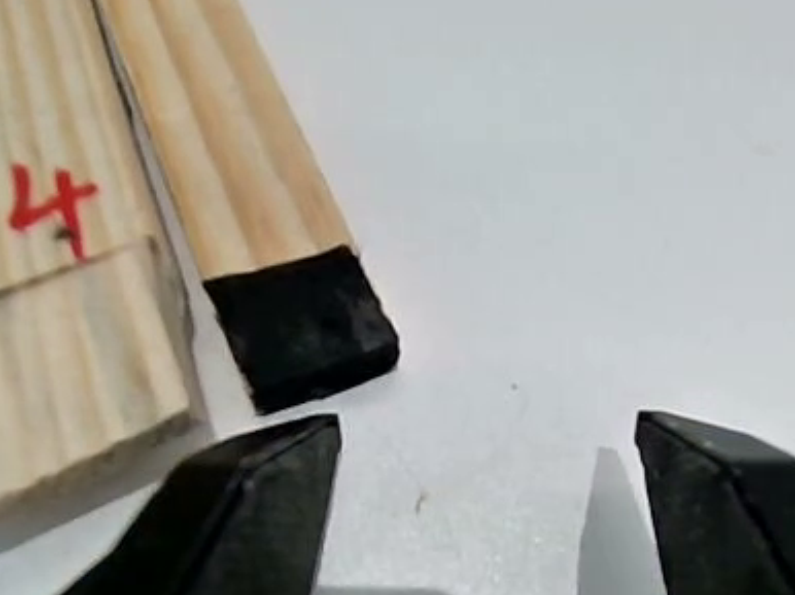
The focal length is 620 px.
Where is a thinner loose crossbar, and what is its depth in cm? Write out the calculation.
Location: (229, 128)
Edges: (158, 148), (283, 96)
Size in pixels = sqrt((283 - 158)**2 + (148 - 96)**2) = 135 px
Actual size ~ 2.8 cm
Distance = focal length * actual size / size in pixels = 620 * 2.8 / 135 = 12.9 cm
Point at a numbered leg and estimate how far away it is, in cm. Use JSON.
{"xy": [1, 190], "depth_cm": 11.5}
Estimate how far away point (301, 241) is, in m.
0.12
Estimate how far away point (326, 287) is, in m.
0.12
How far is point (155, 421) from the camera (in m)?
0.10
